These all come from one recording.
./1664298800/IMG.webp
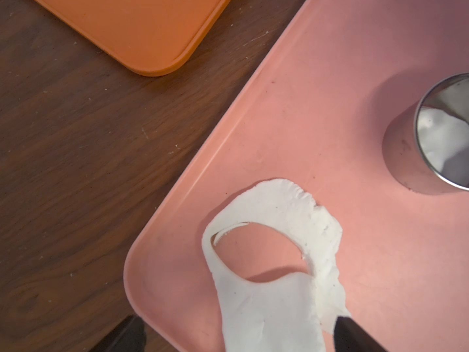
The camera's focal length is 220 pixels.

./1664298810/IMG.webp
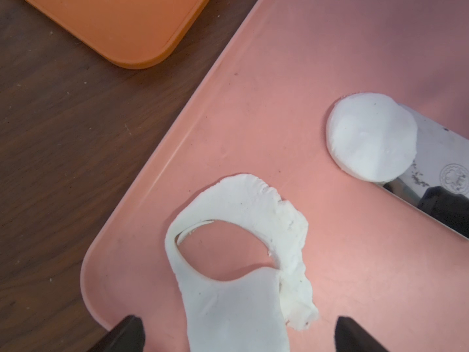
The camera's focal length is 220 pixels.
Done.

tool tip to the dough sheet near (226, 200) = 3.0 in
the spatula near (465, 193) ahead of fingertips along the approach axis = 3.0 in
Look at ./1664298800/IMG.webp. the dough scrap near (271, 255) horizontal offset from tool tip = 1.1 in right
